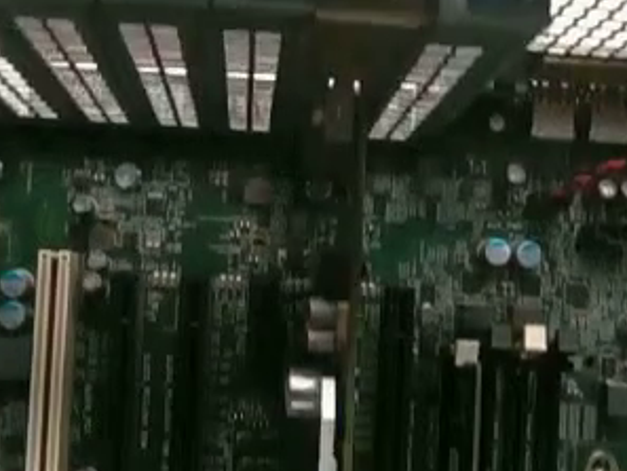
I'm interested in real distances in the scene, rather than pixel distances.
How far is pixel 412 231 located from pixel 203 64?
9.9cm

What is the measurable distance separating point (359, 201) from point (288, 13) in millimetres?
51

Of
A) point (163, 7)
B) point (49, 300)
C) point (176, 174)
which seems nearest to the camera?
point (163, 7)

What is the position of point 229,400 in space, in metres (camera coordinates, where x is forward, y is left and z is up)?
(0.249, 0.026, -0.050)

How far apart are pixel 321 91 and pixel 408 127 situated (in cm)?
4.5

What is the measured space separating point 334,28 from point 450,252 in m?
0.117

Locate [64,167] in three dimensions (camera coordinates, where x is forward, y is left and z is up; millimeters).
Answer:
(253, 76, 20)

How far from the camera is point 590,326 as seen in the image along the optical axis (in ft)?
0.855

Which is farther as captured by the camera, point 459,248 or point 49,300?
point 459,248

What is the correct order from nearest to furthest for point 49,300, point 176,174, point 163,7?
point 163,7 < point 49,300 < point 176,174

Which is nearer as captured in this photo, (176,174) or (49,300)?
(49,300)

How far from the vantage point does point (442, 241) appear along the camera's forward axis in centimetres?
26.0

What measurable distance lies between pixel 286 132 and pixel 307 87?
4.8 centimetres

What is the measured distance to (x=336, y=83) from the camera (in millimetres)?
195

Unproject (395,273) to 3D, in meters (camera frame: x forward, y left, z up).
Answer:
(0.258, -0.025, -0.012)

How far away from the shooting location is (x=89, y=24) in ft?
0.537

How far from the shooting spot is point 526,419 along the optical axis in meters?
0.252

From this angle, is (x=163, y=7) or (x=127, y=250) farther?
(x=127, y=250)

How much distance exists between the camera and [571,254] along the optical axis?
0.263 m

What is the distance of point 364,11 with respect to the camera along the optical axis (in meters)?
0.154

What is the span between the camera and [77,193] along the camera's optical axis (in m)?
0.245

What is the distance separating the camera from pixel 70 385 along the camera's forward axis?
242 mm

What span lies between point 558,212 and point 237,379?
0.371 feet
